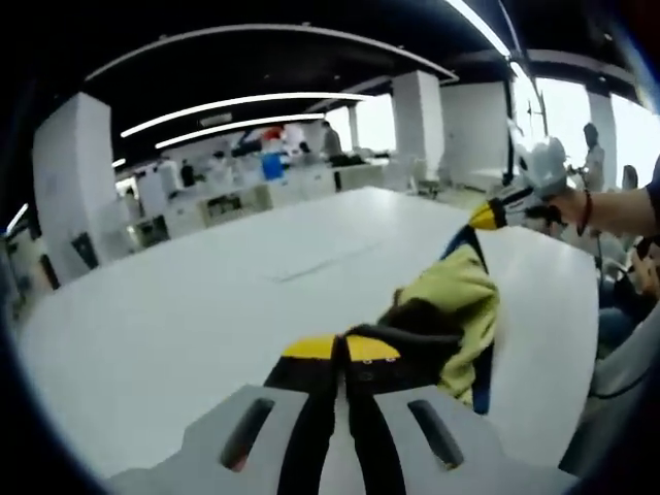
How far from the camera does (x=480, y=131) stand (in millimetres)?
3553

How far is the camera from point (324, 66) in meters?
3.241

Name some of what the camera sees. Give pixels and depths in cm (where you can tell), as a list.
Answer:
- windows (571, 119)
- seated person (631, 299)
- white table (186, 309): 36.9 cm

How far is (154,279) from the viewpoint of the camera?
0.485m

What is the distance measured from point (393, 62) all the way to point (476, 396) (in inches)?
190.61

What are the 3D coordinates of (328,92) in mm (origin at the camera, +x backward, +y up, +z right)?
(-4728, 3898, -248)

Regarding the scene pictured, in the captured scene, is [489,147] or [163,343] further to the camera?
[489,147]

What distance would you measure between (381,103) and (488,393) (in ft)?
19.982

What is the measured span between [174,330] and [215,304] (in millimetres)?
107

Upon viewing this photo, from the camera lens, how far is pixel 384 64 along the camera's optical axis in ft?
10.648

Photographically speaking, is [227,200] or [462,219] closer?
[462,219]

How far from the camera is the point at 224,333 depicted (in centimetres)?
31.3

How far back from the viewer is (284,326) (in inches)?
12.98

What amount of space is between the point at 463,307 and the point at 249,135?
6.732m

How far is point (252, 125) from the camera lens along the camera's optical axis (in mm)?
5577

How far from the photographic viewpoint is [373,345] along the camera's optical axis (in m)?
0.095

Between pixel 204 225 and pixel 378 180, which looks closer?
pixel 204 225

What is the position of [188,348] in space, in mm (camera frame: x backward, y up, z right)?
(-274, -178, -253)
